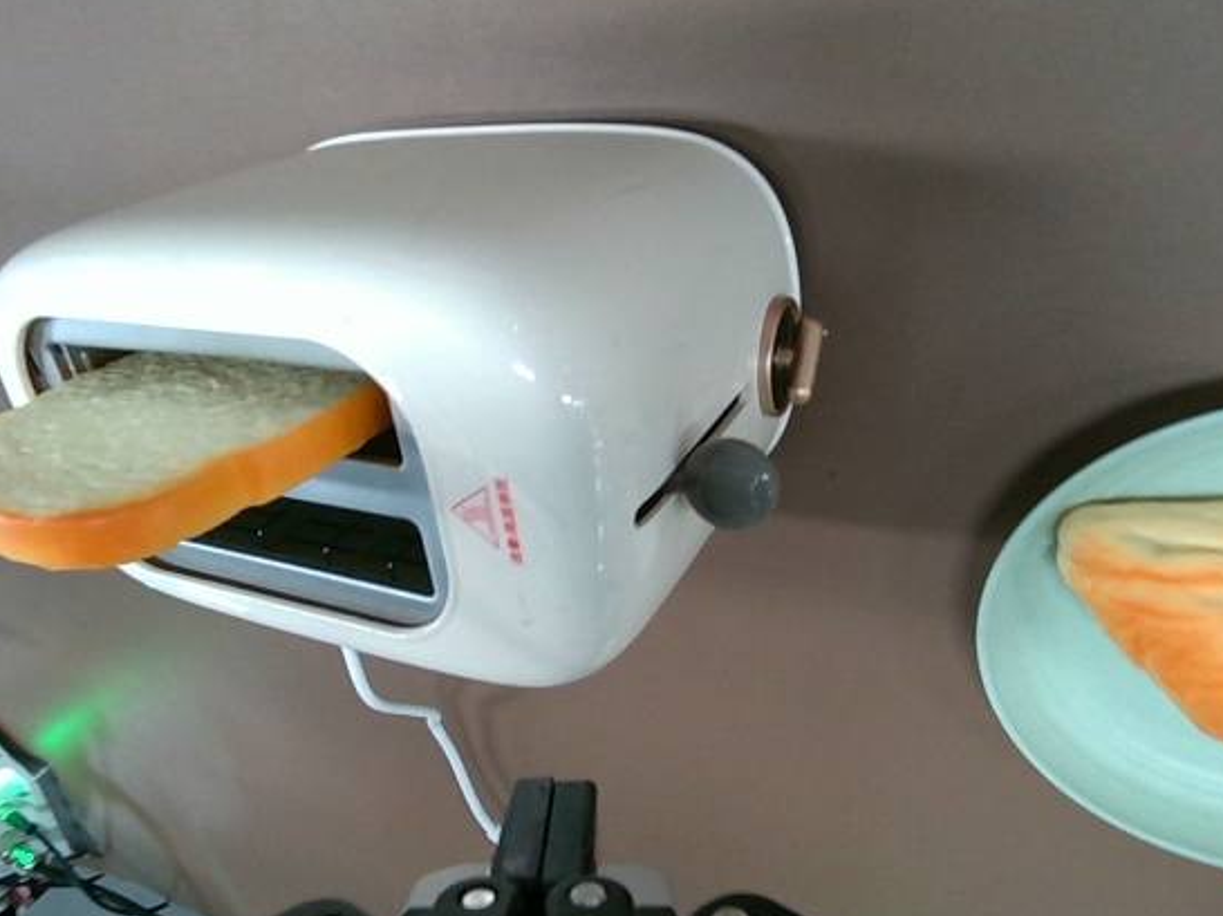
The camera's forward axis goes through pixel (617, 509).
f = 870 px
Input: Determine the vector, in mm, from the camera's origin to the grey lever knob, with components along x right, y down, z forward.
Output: (27, -7, 209)
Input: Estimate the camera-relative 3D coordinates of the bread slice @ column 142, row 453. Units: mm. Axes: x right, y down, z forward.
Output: (-113, -13, 203)
